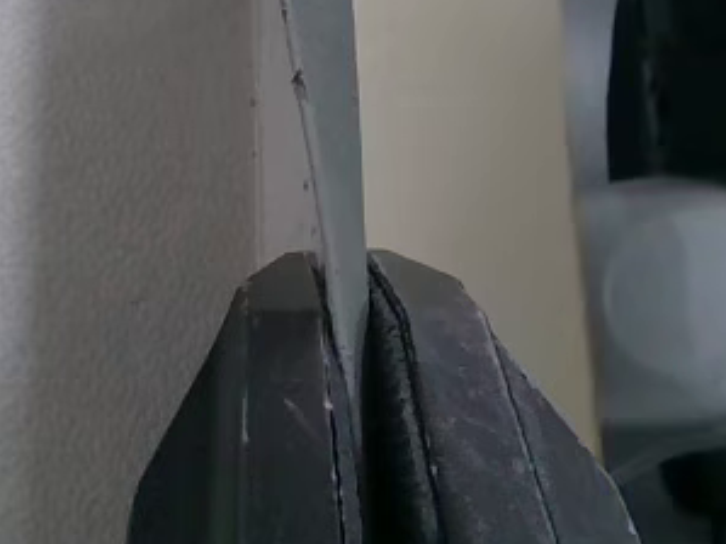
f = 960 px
Operator: Can you see whether the surface at (642, 234) or the surface at (525, 78) is farther from the camera?
[A] the surface at (525, 78) [B] the surface at (642, 234)
Robot: [B] the surface at (642, 234)
Operator: Would you say the surface at (25, 205) is behind the surface at (515, 47), depth-wise, from the camera's view?
[A] Yes [B] No
Robot: [B] No
Operator: distance camera the surface at (210, 100)
[A] 33 centimeters [B] 13 centimeters [C] 21 centimeters [D] 51 centimeters
Robot: [B] 13 centimeters
